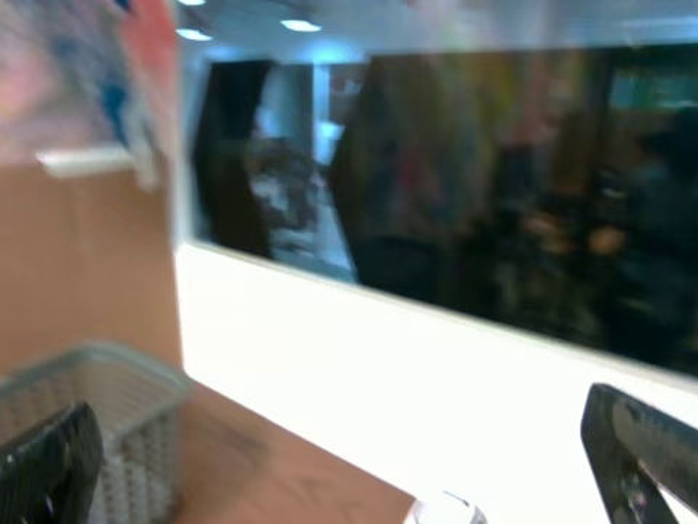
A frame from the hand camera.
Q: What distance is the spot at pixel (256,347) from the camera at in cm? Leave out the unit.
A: 113.5
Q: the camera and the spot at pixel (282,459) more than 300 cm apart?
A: No
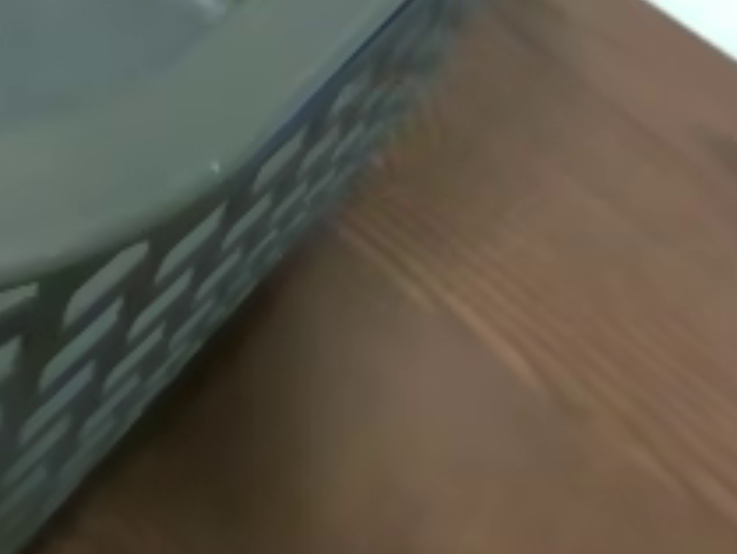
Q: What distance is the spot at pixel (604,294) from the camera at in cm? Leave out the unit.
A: 55.6
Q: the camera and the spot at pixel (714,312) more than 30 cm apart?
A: Yes
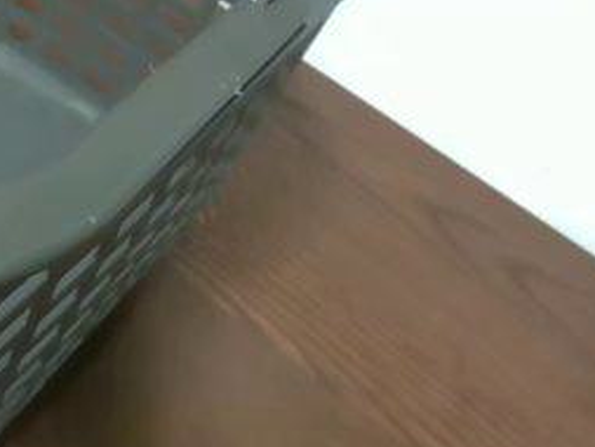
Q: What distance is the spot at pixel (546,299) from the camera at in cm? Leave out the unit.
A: 67.8
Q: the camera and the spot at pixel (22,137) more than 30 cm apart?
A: Yes
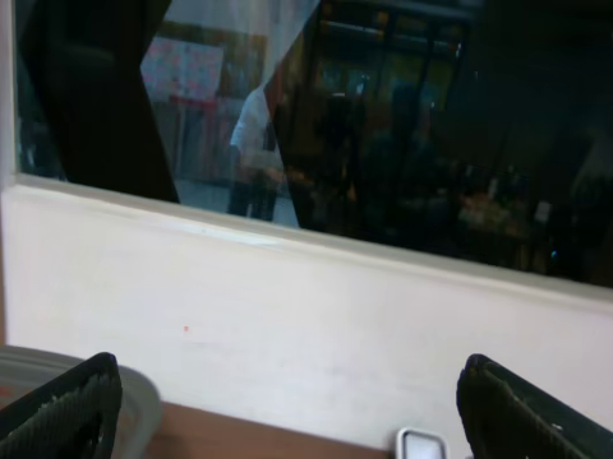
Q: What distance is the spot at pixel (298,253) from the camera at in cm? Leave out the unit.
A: 68.4
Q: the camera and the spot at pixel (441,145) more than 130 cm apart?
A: No
